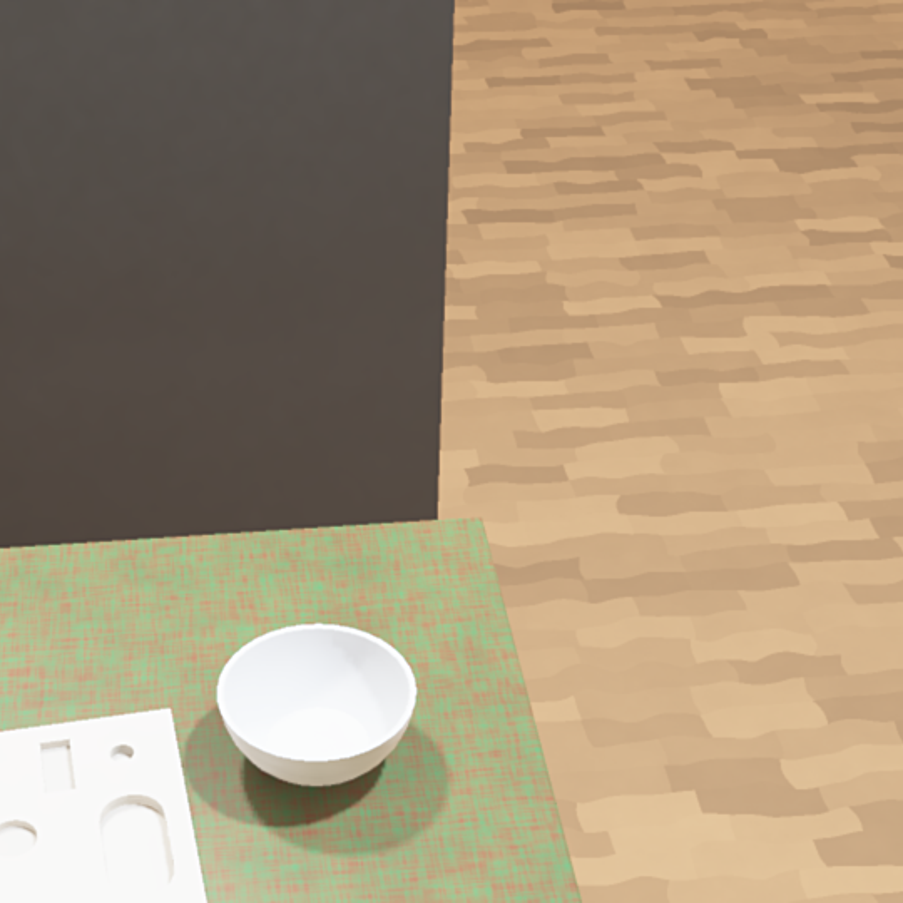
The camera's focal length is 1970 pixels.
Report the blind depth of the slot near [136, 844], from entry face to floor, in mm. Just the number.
8
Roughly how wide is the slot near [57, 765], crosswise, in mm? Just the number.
18
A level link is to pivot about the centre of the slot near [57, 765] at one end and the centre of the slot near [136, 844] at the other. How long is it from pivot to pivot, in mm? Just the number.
79
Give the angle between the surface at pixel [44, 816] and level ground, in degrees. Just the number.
0
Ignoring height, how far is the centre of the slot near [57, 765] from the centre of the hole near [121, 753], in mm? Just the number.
37
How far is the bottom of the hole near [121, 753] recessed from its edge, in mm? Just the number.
7
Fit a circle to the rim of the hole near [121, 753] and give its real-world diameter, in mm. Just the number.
15
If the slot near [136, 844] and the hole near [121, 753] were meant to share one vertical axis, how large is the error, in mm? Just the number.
72
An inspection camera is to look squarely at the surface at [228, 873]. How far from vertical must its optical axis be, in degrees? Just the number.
0
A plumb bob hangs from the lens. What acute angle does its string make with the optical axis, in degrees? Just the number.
54
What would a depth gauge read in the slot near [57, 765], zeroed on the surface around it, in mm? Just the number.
6
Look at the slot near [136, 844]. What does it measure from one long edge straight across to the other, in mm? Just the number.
37
